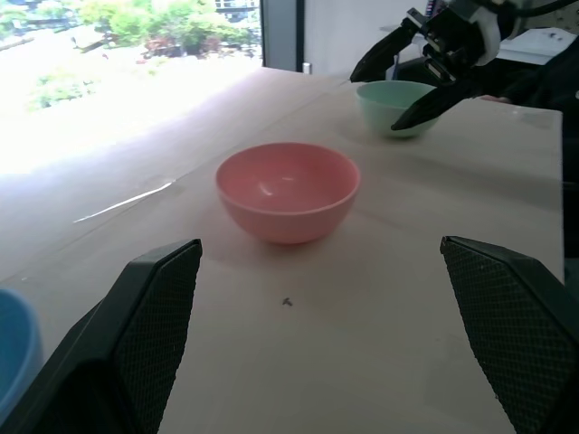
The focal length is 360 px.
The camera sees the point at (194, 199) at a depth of 36.2 cm.
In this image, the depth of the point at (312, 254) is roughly 28.7 cm.
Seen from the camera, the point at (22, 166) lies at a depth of 43.8 cm.
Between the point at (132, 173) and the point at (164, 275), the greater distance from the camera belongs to the point at (132, 173).
